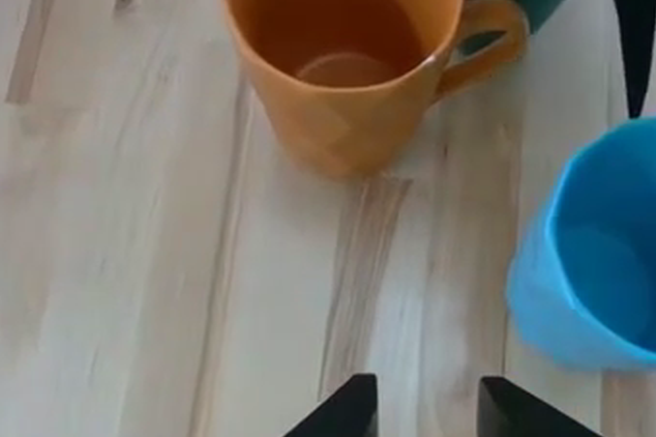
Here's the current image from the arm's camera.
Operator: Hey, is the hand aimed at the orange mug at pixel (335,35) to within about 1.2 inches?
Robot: Nope
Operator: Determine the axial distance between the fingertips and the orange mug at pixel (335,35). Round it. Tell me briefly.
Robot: Close to 9 inches.
